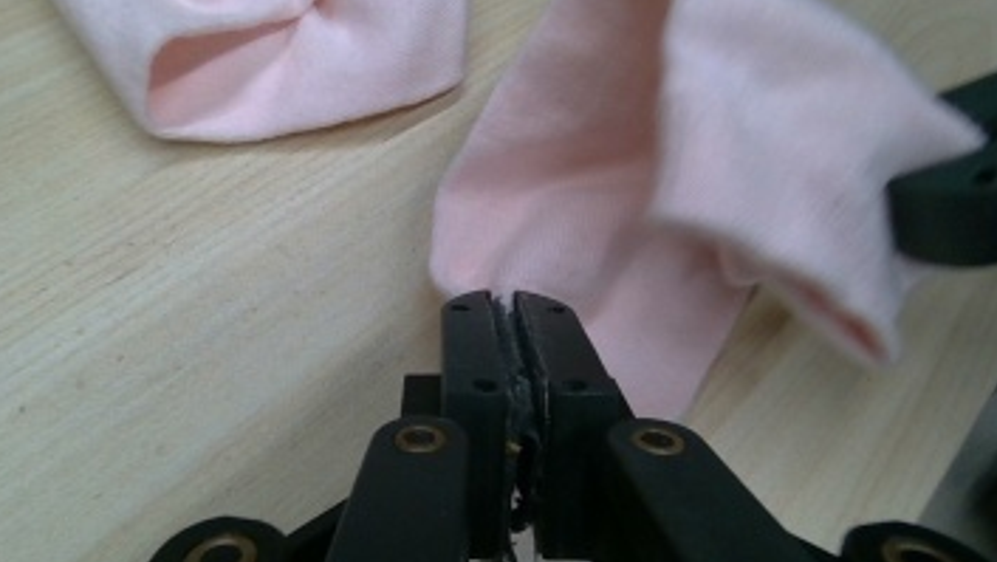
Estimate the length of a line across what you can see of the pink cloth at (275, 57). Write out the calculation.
Real span ≈ 8.0 cm
Edges: (94, 57), (464, 57)
Span in the image = 464 - 94 = 370 px
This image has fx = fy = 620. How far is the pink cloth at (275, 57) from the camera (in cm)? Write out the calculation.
Distance = focal length · real span / span in the image = 620 · 8.0 / 370 = 13.4 cm
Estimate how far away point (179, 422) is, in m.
0.11
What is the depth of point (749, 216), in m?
0.09
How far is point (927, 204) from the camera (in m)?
0.10
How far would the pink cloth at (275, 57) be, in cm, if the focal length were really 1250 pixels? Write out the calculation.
Distance = focal length · real span / span in the image = 1250 · 8.0 / 370 = 27.0 cm
